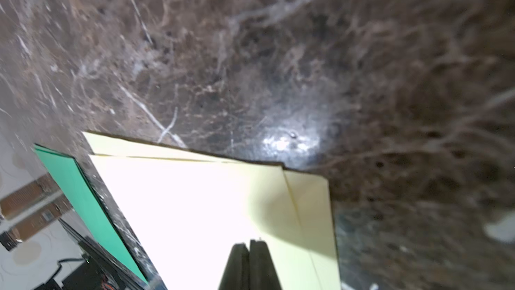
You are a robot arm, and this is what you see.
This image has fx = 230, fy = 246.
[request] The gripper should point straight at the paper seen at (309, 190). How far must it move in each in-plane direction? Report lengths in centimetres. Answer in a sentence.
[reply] I'd say 2.0 centimeters right and 3.3 centimeters up.
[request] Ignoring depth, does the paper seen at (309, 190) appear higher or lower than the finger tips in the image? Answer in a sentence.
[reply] In the image, the paper seen at (309, 190) appears higher than the finger tips.
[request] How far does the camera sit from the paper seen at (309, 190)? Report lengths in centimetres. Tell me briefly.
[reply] Roughly 7.9 centimeters from the viewpoint.
